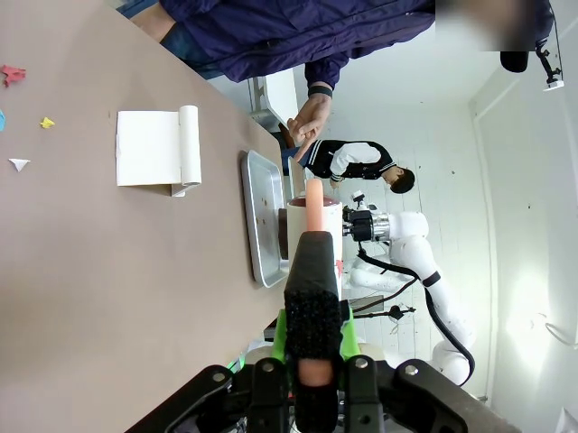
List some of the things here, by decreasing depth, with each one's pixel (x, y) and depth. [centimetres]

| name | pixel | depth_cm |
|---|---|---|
| metal tray | [262, 179] | 96.8 |
| white notebook | [153, 147] | 40.0 |

